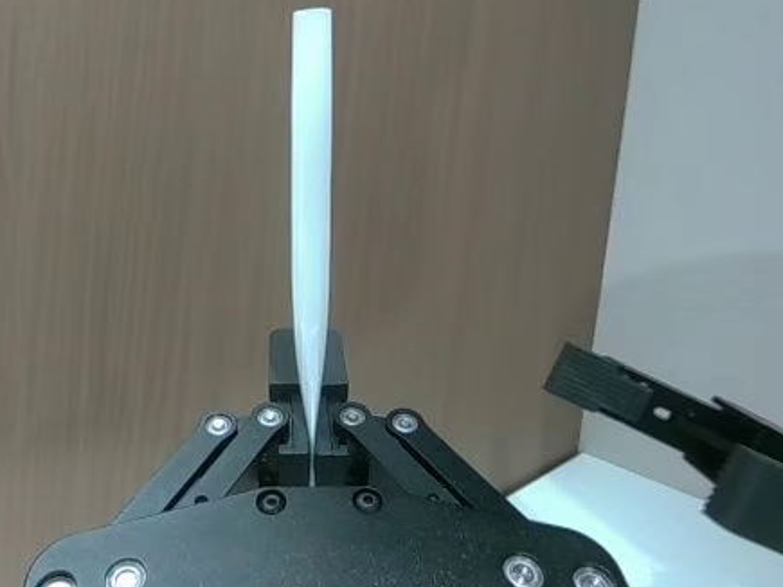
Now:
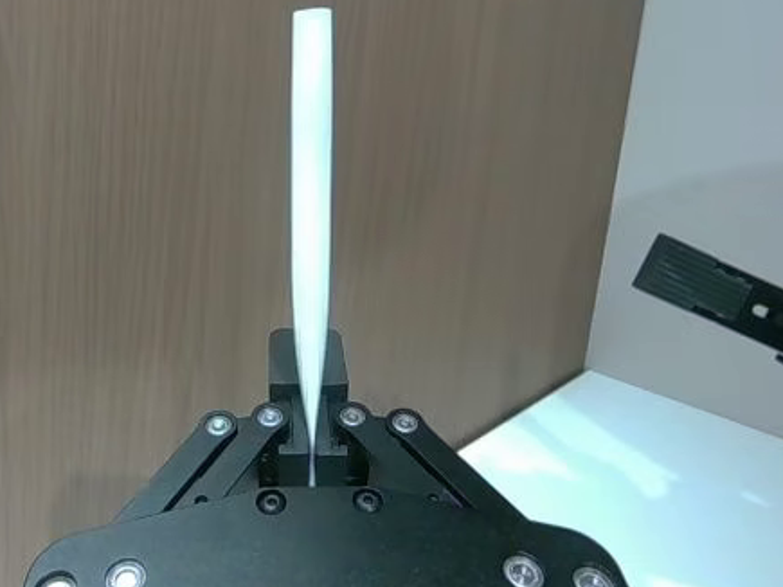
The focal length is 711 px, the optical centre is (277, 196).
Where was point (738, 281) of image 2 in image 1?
[641, 386]
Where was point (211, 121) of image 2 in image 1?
[192, 218]
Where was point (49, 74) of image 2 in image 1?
[42, 181]
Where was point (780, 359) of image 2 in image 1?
[682, 458]
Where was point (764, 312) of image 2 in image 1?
[666, 414]
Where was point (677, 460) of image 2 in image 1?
[666, 548]
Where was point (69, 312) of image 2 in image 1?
[54, 394]
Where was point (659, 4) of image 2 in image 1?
[640, 96]
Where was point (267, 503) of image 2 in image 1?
on the gripper
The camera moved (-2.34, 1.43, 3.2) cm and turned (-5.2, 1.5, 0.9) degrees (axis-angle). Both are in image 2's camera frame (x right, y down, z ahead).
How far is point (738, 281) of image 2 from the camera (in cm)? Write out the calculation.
In image 1: (641, 386)
Lens distortion: small
Corrected for the turn = (641, 386) rotated by (5.2, -1.5, -0.9) degrees = (613, 311)
Parallax in x = 613 - 738 = -125 px
Pixels from centre = 613 - 277 = 336 px
Depth = (focal length · move right - pixels from centre · move ahead) / parallax = (711 · (-2.34) - 336 · 3.2) / (-125) = (-1663.74 - 1075.2) / (-125) = -2738.94 / (-125) = 21.9 cm
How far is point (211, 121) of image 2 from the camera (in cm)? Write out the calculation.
In image 1: (192, 218)
Lens distortion: small
Corrected for the turn = (192, 218) rotated by (5.2, -1.5, -0.9) degrees = (173, 155)
Parallax in x = 173 - 211 = -38 px
Pixels from centre = 173 - 277 = -104 px
Depth = (focal length · move right - pixels from centre · move ahead) / parallax = (711 · (-2.34) - (-104) · 3.2) / (-38) = (-1663.74 - (-332.8)) / (-38) = -1330.94 / (-38) = 35.0 cm
